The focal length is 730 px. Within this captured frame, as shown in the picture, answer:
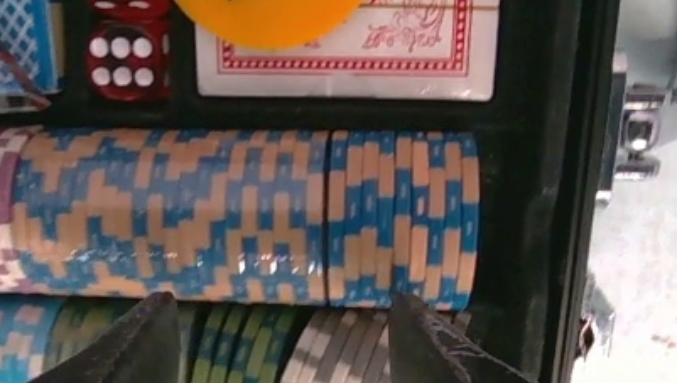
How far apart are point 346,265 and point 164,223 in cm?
3.9

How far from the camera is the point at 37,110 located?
6.45 inches

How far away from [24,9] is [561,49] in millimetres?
113

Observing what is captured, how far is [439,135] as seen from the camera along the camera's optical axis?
0.160m

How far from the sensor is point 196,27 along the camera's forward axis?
16.0 cm

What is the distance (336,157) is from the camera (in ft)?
0.503

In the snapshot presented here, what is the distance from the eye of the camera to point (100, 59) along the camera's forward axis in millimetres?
162

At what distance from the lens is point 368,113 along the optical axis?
16.4cm

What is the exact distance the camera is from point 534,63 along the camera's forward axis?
151 mm

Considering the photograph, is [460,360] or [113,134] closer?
[460,360]

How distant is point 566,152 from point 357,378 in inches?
2.60

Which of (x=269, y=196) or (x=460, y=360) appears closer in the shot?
(x=460, y=360)

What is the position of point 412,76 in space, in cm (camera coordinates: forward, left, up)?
(16.1, -1.6, 2.5)

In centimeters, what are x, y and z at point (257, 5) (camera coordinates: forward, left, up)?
(15.5, 1.7, 3.9)

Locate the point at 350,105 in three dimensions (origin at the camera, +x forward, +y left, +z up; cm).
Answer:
(16.3, -0.2, 1.9)

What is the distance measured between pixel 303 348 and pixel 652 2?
116 mm

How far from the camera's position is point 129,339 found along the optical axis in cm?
11.1

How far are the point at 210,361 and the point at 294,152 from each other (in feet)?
0.168

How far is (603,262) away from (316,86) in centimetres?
9.4

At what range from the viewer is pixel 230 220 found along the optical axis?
0.150 meters

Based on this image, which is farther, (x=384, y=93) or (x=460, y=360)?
(x=384, y=93)
